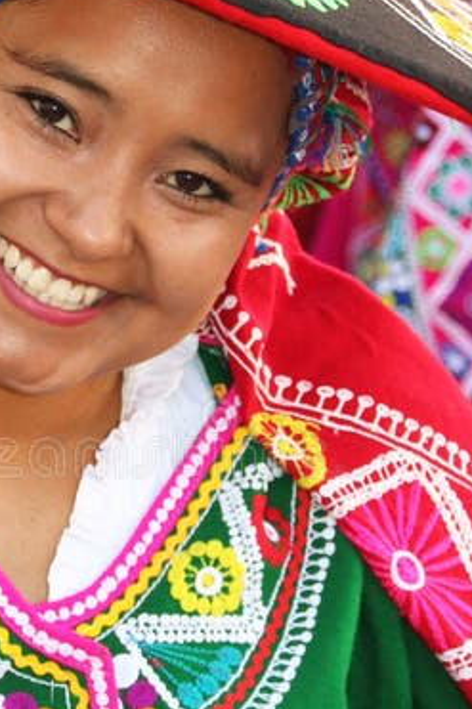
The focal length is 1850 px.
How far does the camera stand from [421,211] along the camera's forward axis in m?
2.54

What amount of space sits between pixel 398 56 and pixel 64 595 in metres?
0.52

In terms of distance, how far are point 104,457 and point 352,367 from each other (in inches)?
9.1

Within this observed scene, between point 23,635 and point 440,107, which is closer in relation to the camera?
point 440,107

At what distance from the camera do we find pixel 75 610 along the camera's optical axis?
1.41m

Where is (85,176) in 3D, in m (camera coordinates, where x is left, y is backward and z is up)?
(0.10, -1.28, 0.12)

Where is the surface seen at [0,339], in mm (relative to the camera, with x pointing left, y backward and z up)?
(169, -1324, 11)

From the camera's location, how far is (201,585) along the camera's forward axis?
147 centimetres

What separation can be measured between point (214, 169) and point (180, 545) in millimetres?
322

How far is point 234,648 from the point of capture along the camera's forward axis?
4.81 feet

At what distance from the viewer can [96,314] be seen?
1.35m

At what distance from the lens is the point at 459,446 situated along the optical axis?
1.58 metres

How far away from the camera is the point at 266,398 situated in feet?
5.08

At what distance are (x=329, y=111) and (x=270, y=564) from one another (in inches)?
14.4

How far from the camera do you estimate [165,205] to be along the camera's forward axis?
1.32 metres

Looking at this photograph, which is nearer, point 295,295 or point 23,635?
point 23,635

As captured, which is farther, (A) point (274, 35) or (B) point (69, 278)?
(B) point (69, 278)

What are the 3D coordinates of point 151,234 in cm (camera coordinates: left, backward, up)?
(6, -131, 8)

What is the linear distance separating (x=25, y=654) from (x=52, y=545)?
4.8 inches

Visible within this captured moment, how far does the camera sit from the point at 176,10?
128 cm

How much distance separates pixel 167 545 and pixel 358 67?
486mm

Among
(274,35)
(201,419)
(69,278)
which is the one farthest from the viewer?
(201,419)

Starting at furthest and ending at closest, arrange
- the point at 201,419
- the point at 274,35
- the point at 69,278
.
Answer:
the point at 201,419
the point at 69,278
the point at 274,35
